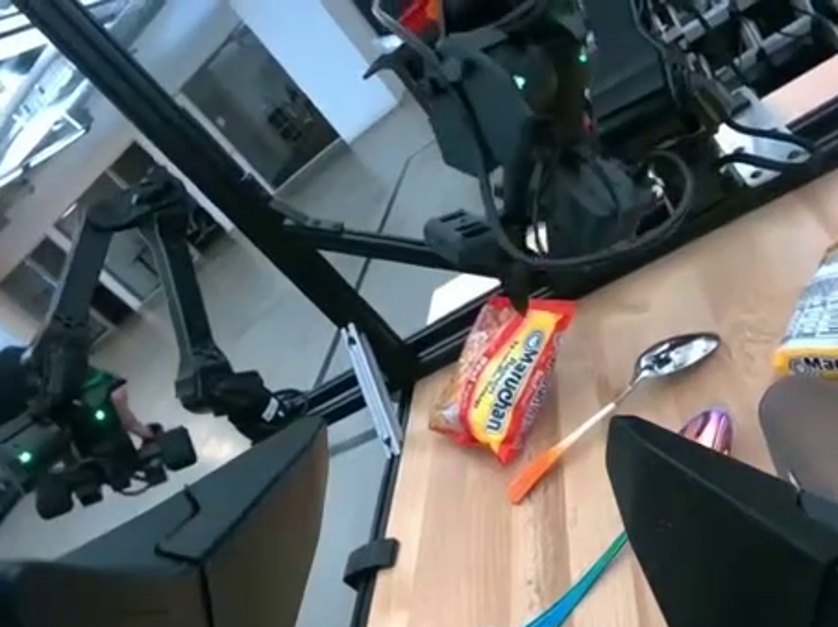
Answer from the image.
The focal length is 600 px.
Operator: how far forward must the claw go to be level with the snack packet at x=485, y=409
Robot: 36.3 cm
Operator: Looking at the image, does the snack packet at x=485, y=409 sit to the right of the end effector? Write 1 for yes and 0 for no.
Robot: 1
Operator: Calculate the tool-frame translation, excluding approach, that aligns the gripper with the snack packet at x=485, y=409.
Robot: right by 5.5 cm and down by 18.3 cm
